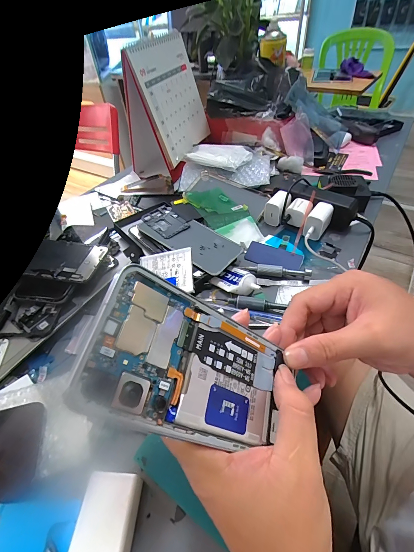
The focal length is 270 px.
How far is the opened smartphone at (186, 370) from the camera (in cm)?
16.2
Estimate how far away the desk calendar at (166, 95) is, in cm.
57.1
